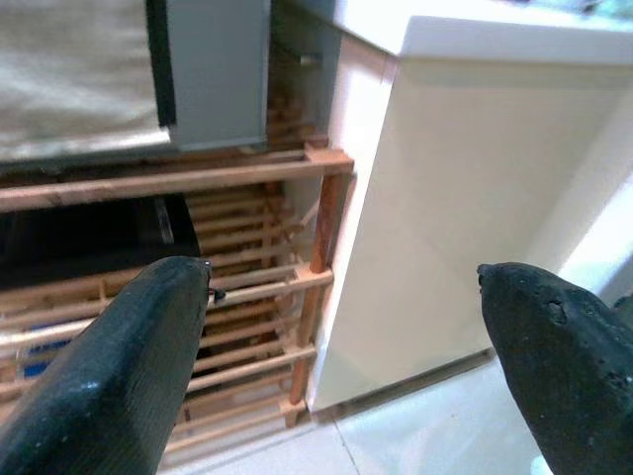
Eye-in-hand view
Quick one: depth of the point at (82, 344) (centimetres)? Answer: 6.3
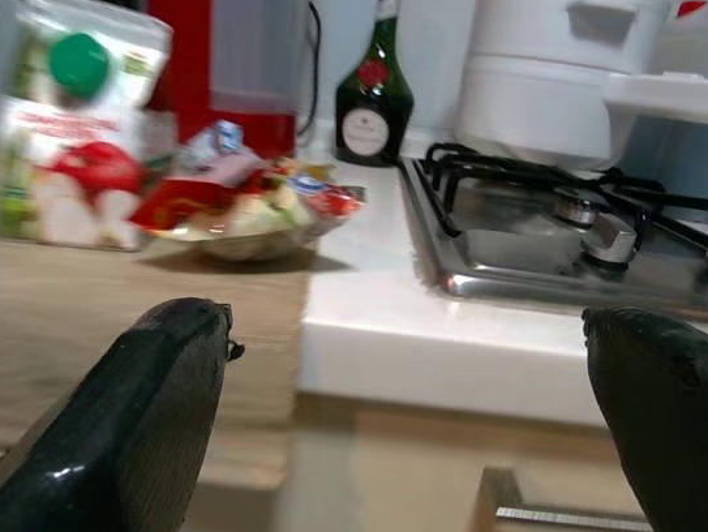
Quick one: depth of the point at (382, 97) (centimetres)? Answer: 62.4
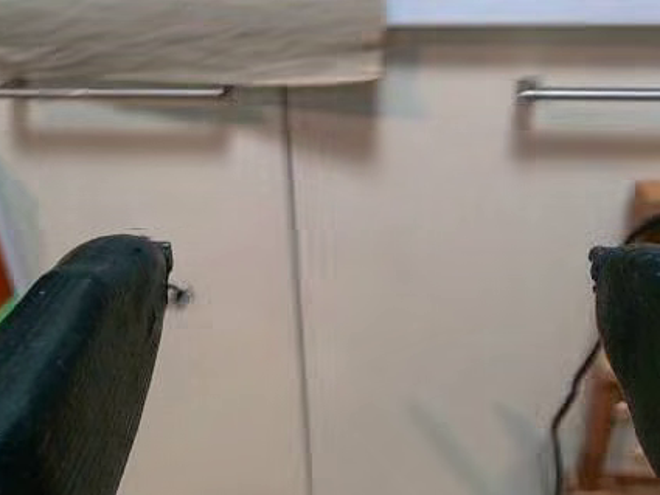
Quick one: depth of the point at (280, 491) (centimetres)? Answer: 78.2
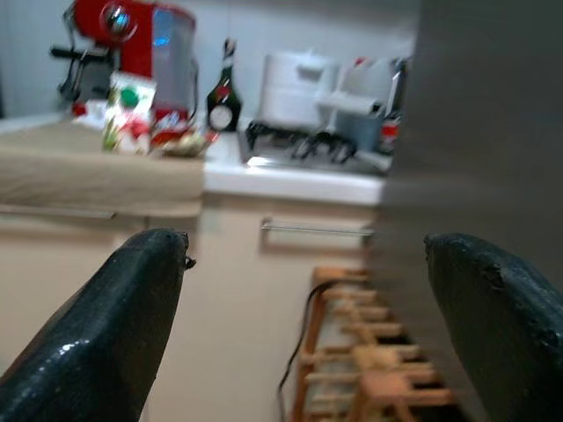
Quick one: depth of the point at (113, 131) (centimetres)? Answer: 54.9
